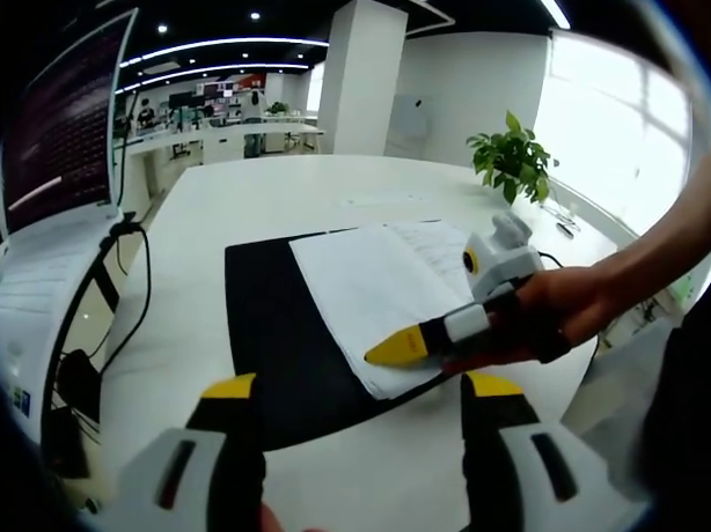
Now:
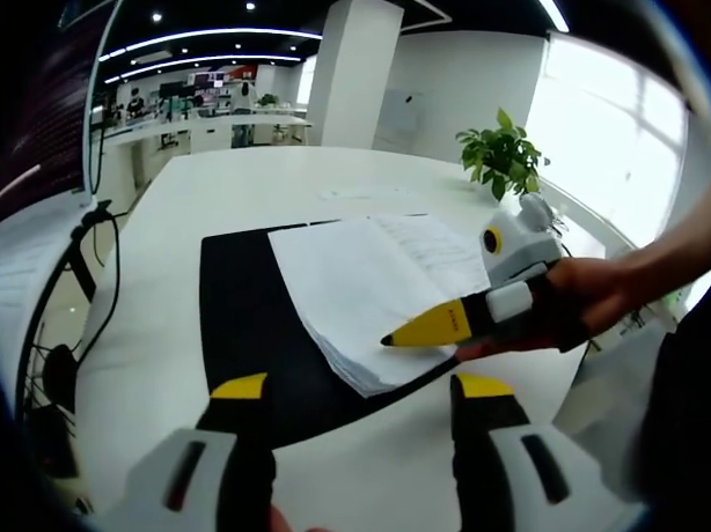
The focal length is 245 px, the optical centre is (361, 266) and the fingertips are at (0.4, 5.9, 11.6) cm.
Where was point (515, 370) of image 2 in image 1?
[525, 370]
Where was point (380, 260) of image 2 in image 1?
[397, 266]
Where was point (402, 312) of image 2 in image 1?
[418, 316]
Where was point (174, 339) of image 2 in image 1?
[200, 344]
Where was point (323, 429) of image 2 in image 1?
[340, 428]
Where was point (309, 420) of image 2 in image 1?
[328, 419]
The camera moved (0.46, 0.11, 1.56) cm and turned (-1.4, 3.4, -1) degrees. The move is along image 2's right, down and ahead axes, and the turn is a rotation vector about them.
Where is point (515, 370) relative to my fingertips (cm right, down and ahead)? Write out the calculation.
In image 1: (525, 370)
Lens distortion: too large to triangulate
Depth ≈ 24.1 cm
Right of the camera ≈ 19.4 cm
Down from the camera ≈ 13.1 cm
Offset = (right, down, depth) − fingertips = (19.4, 13.1, 24.1) − (0.4, 5.9, 11.6) = (19.0, 7.2, 12.5) cm
Is that point where the fingertips would close? no
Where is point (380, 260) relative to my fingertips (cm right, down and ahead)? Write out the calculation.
In image 1: (397, 266)
Lens distortion: small
Without the rotation = (397, 266) rotated by (1.4, -3.4, 1) degrees = (382, 261)
Parallax in x = 382 − 380 = 2 px, too small to triangulate
Depth ≈ 36.1 cm
Right of the camera = (x − centre x) × depth ÷ focal length = (380 − 361) × 36.1 ÷ 245 = 2.8 cm
Down from the camera = (y − centre y) × depth ÷ focal length = (260 − 266) × 36.1 ÷ 245 = -0.9 cm
Offset = (right, down, depth) − fingertips = (2.8, -0.9, 36.1) − (0.4, 5.9, 11.6) = (2.4, -6.8, 24.5) cm
Is that point where the fingertips would close? no
